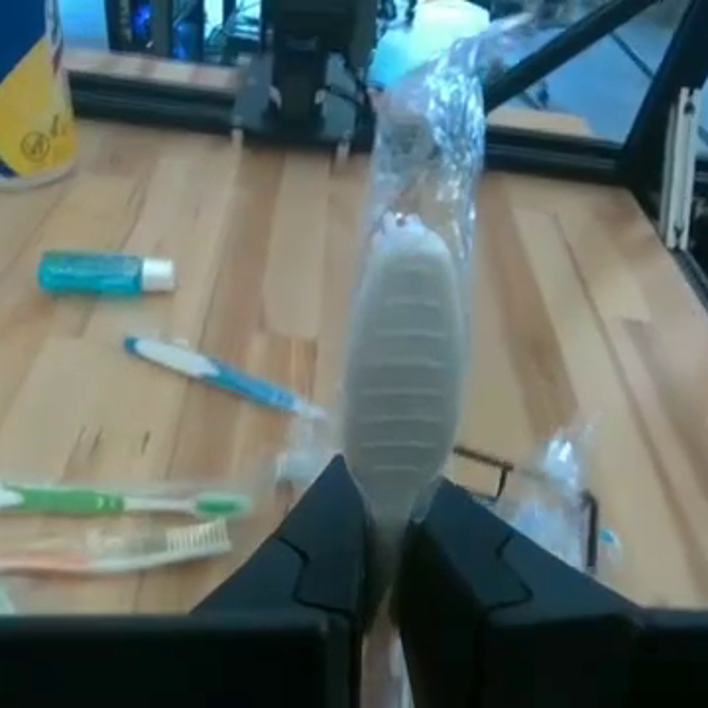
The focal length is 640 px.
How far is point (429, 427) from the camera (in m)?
0.073
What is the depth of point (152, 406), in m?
0.379
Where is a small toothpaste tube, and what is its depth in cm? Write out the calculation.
Pixel: (103, 272)
Edge pixels: (36, 272), (174, 272)
Size in the image = 174 - 36 = 138 px
Physical size ≈ 9.2 cm
Distance from the camera = focal length · physical size / size in the image = 640 · 9.2 / 138 = 42.7 cm
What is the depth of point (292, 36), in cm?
58.4
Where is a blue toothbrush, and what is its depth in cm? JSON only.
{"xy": [219, 370], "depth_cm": 39.9}
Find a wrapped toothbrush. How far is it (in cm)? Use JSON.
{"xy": [398, 374], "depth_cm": 7.2}
